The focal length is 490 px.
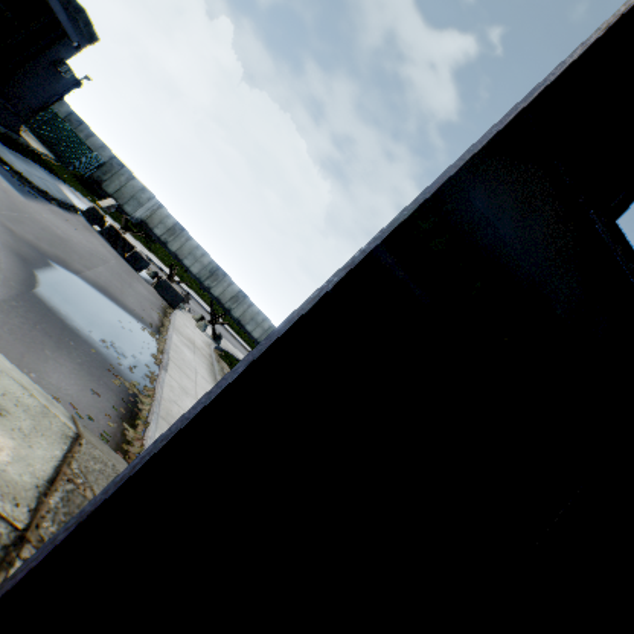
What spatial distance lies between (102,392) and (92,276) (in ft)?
28.3

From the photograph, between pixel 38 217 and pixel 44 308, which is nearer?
pixel 44 308

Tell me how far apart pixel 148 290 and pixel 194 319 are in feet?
16.7

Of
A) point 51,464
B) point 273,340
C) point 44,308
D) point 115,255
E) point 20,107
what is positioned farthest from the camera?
point 20,107

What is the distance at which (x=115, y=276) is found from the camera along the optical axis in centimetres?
2155

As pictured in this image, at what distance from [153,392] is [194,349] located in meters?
9.55

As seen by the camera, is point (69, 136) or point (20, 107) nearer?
point (20, 107)

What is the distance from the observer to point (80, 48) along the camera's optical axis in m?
27.0

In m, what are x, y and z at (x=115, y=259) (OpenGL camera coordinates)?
(-10.06, 3.01, -24.95)

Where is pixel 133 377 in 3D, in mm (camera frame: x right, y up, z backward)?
(-4682, -1439, -13127)

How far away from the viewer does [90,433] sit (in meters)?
8.43

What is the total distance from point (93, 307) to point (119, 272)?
29.1ft

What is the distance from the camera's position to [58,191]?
25331mm

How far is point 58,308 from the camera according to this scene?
40.6 ft

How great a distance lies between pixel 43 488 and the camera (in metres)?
5.34

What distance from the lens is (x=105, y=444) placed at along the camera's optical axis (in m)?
9.04

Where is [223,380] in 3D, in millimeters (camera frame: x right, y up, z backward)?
(-582, -372, -3158)

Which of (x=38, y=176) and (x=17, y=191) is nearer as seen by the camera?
(x=17, y=191)

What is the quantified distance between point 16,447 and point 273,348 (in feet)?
12.7

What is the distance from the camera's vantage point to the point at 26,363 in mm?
8852

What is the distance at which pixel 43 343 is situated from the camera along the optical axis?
10.1 meters

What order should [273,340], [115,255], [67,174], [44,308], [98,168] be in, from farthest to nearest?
[98,168] > [67,174] > [115,255] > [44,308] > [273,340]

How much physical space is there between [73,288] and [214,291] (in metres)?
46.1
